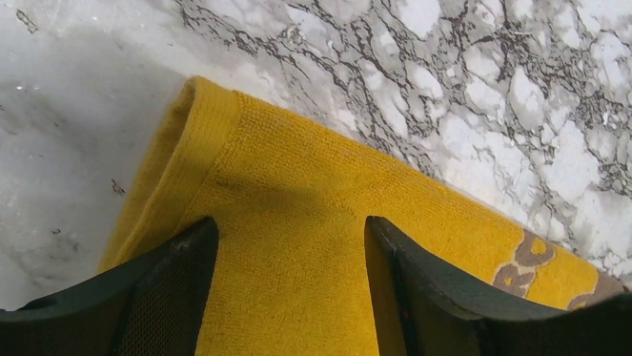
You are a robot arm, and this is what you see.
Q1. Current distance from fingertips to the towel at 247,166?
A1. 0.026 meters

